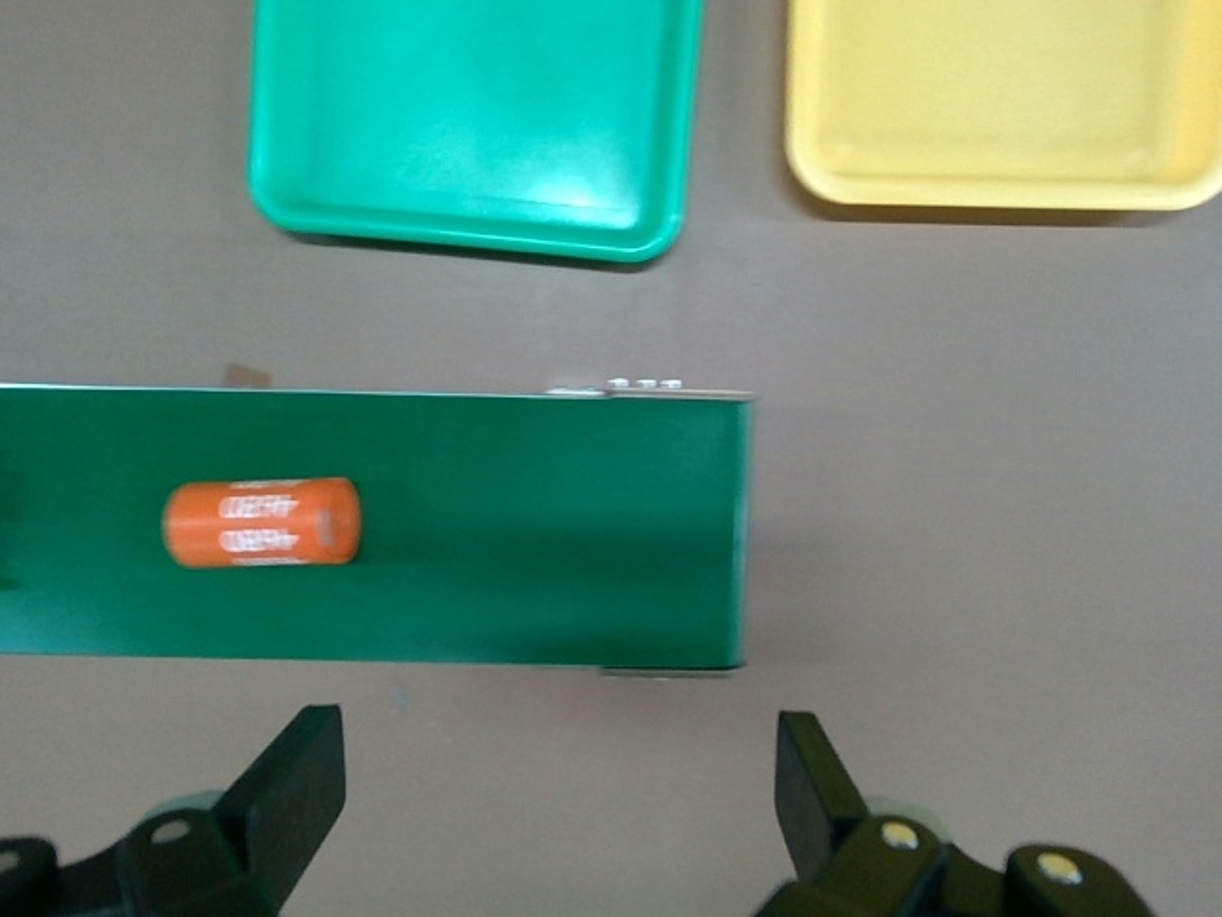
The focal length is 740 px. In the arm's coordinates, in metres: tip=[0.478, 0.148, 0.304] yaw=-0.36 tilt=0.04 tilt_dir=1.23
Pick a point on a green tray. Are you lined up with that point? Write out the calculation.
Green tray: pixel (548, 530)
Spot straight below the gripper: (592, 539)
Error right in the image ≈ -0.024 m
Error up in the image ≈ 0.006 m
Image right, in the arm's axes = (cos(yaw), sin(yaw)) = (cos(-0.36), sin(-0.36)) = (0.936, -0.352)
Image up, in the arm's axes = (-sin(yaw), cos(yaw)) = (0.352, 0.936)
Move = error right × image right + error up × image up = -0.024 × (0.936, -0.352) + 0.006 × (0.352, 0.936) = (-0.020, 0.014) m
Target = tip + move = (0.478, 0.148) + (-0.020, 0.014) = (0.458, 0.162) m
Distance to move = √((-0.020)² + 0.014²) = 0.024 m
Lined up (within 0.02 m)? 0.024 ≥ 0.02, so no
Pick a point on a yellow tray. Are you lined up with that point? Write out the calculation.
Yellow tray: pixel (930, 104)
Spot straight below the gripper: (592, 539)
Error right in the image ≈ 0.208 m
Error up in the image ≈ 0.254 m
Image right, in the arm's axes = (cos(yaw), sin(yaw)) = (cos(-0.36), sin(-0.36)) = (0.936, -0.352)
Image up, in the arm's axes = (-sin(yaw), cos(yaw)) = (0.352, 0.936)
Move = error right × image right + error up × image up = 0.208 × (0.936, -0.352) + 0.254 × (0.352, 0.936) = (0.284, 0.165) m
Target = tip + move = (0.478, 0.148) + (0.284, 0.165) = (0.762, 0.313) m
Distance to move = √(0.284² + 0.165²) = 0.328 m
Lined up (within 0.02 m)? 0.328 ≥ 0.02, so no
